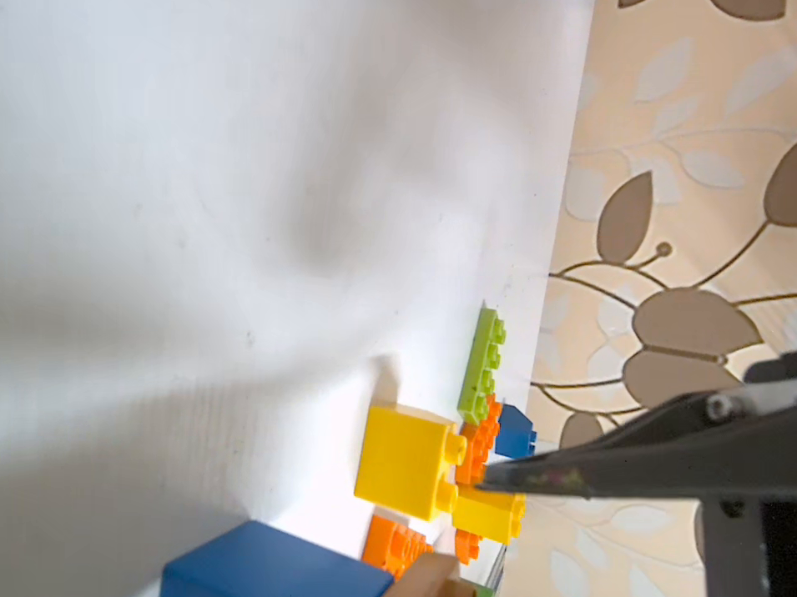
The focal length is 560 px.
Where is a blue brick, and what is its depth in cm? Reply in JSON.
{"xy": [261, 587], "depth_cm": 10.9}
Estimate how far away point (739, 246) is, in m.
0.659
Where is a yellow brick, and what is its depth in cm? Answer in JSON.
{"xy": [411, 448], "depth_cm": 19.3}
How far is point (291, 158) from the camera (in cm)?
11.9
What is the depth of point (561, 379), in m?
0.758
